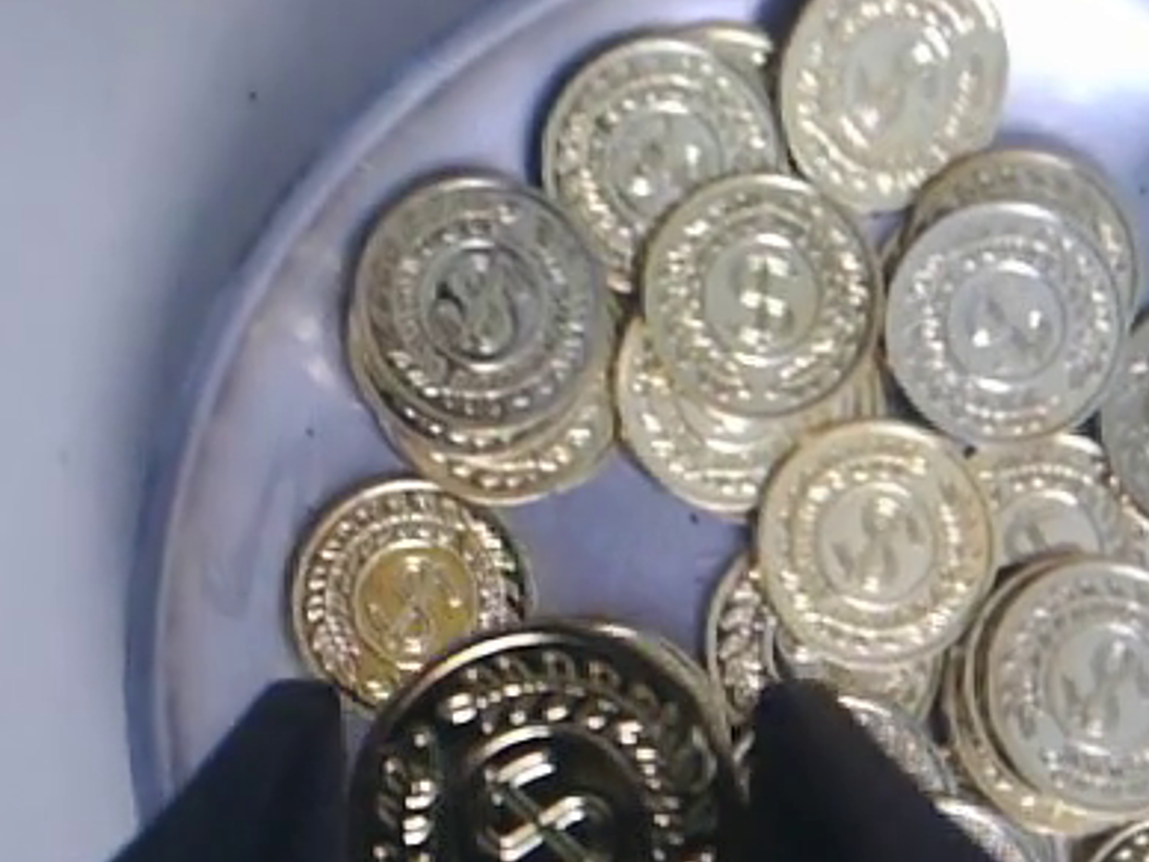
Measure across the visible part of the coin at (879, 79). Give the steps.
Physical span ~ 3.3 cm
Endpoints: (789, 145), (988, 0)
Span in pixels = sqrt((988 - 789)**2 + (145 - 0)**2) = 246 px
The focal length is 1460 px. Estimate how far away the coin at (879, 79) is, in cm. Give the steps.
Depth = focal length * physical span / span in pixels = 1460 * 3.3 / 246 = 19.6 cm
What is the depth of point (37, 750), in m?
0.201
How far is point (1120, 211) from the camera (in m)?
0.208
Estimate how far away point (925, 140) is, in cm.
20.7
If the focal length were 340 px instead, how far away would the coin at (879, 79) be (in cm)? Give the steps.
Depth = focal length * physical span / span in pixels = 340 * 3.3 / 246 = 4.6 cm
